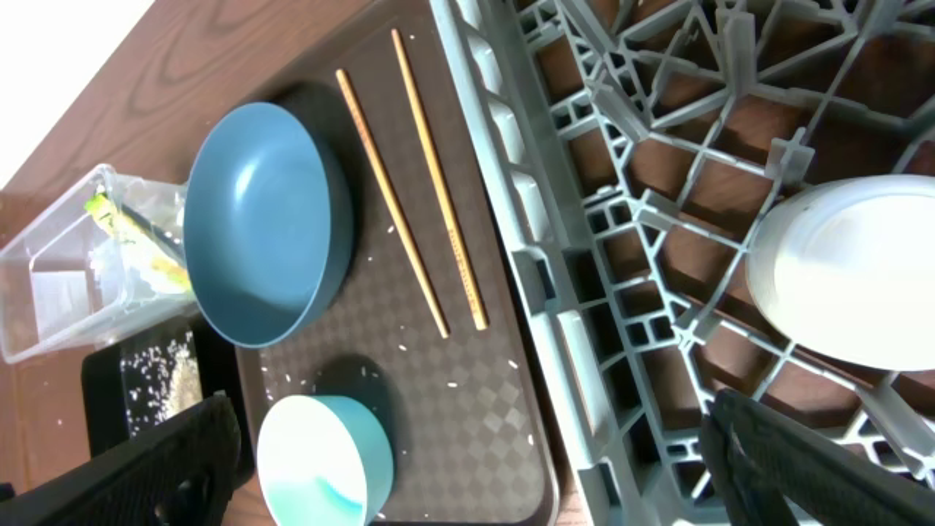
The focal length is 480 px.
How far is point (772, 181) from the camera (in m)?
0.237
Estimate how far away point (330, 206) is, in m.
0.350
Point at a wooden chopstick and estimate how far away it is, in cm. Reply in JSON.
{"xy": [387, 192], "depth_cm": 36.9}
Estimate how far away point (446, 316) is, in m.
0.343
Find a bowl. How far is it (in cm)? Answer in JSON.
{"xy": [268, 235], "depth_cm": 44.9}
